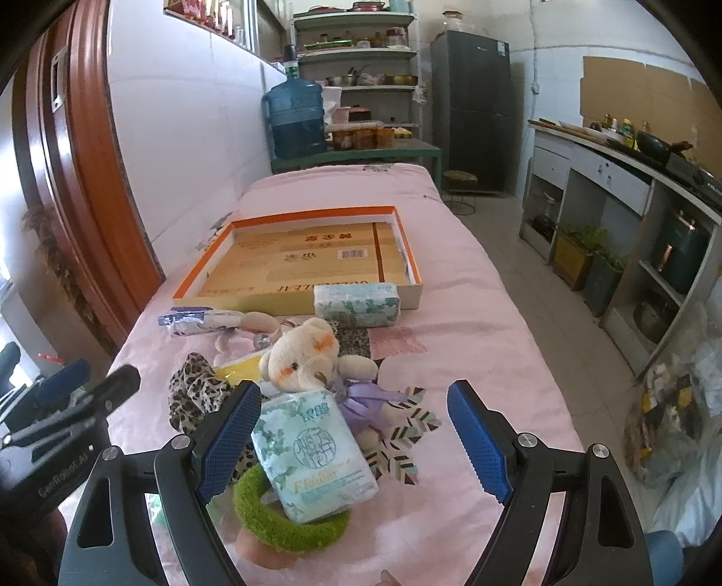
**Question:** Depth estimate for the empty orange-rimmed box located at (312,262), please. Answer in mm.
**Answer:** It's about 371 mm away.

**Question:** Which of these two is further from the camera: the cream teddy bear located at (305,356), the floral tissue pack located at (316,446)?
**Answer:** the cream teddy bear

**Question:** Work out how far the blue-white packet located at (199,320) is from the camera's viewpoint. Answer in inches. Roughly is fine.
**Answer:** Around 8 in.

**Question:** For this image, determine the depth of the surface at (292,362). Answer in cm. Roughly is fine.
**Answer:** Maybe 18 cm.

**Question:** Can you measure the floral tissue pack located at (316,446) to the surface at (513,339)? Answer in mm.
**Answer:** ~220 mm

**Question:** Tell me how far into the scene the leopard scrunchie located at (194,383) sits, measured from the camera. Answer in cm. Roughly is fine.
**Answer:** Estimated at 18 cm.

